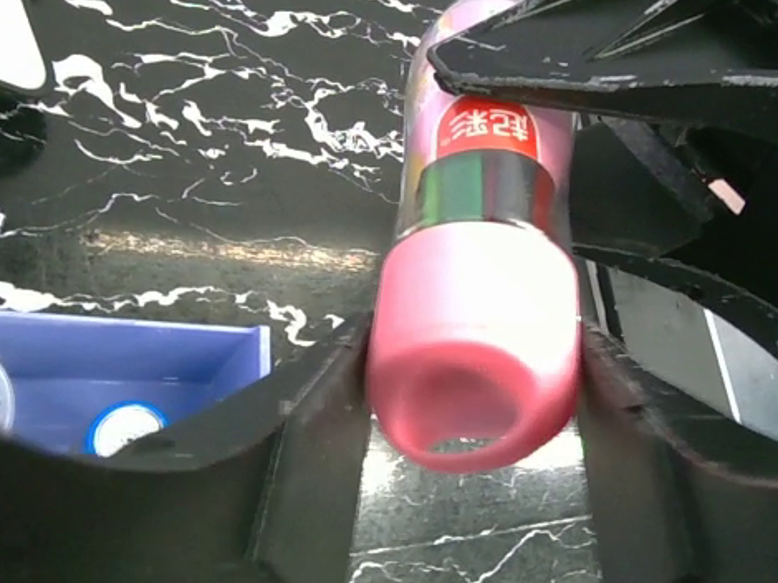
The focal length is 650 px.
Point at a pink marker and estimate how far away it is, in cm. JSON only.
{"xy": [474, 342], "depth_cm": 11.3}
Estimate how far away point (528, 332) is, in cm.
11.6
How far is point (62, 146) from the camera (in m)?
0.322
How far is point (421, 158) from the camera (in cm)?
15.2
